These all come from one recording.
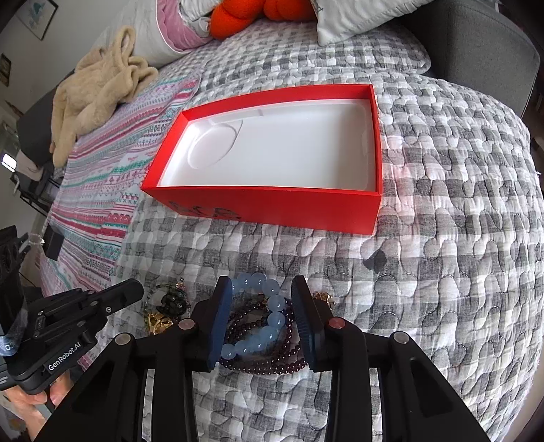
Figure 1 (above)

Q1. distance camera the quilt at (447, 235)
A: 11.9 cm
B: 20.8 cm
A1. A

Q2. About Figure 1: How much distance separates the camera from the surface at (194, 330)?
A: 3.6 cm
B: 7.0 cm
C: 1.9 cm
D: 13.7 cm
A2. B

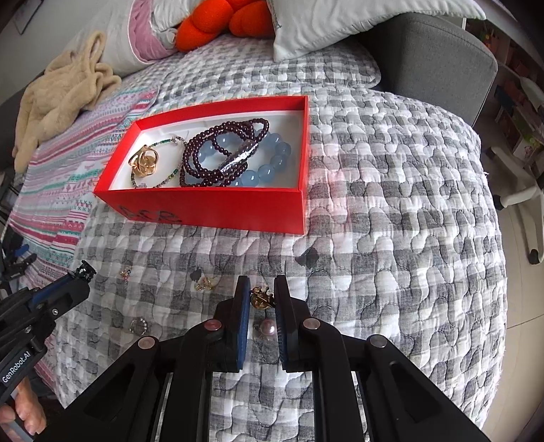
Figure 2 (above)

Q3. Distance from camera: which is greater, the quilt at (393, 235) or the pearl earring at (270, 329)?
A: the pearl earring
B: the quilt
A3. B

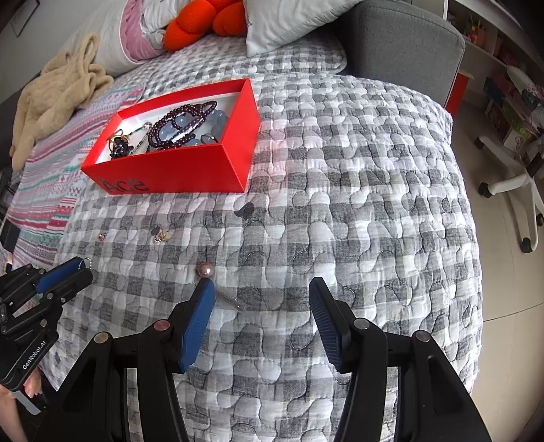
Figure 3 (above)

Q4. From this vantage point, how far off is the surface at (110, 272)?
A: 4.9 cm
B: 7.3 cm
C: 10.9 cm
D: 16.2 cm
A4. D

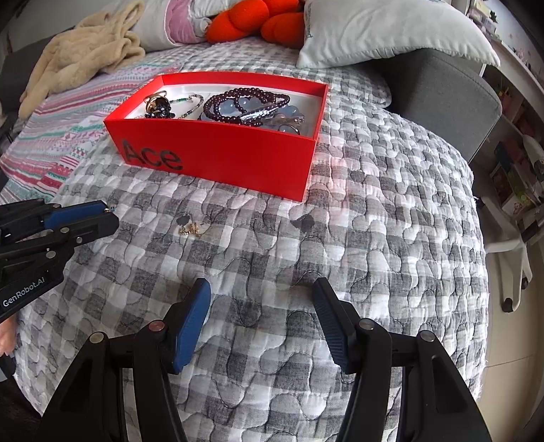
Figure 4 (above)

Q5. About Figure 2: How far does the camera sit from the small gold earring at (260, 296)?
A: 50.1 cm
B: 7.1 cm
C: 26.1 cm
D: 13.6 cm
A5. D

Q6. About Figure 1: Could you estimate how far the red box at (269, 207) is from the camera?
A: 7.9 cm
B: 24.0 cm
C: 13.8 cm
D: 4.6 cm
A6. C

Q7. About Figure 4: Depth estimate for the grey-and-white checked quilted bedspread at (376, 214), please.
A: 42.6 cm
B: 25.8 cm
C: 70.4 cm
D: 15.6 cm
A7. D

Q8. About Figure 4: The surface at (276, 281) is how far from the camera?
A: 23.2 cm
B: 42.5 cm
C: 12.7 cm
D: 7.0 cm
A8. C

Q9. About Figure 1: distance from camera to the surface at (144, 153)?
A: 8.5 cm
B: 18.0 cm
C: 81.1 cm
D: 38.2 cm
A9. D

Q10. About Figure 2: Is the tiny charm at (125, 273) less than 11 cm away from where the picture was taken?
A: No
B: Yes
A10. A

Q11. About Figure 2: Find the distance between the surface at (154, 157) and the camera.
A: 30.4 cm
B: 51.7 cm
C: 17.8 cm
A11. C

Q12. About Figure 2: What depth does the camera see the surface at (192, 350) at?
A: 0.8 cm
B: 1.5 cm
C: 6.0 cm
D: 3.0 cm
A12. C

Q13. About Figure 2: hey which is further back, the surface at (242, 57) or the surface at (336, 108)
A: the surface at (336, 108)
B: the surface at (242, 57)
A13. B

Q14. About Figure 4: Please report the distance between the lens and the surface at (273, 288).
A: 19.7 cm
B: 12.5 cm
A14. B

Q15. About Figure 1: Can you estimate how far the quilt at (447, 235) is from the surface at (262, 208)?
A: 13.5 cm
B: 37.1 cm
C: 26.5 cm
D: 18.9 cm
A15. A

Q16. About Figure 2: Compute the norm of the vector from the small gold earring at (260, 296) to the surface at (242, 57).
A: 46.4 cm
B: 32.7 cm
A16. A

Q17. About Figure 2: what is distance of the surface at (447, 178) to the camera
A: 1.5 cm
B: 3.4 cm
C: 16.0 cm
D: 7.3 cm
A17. C

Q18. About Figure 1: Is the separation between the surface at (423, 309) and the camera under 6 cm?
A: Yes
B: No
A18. B

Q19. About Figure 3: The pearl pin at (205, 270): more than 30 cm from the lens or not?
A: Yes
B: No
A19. B

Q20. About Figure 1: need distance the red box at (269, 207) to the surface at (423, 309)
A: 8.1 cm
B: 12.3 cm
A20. B

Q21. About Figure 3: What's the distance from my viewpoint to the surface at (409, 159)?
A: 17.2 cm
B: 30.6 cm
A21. A

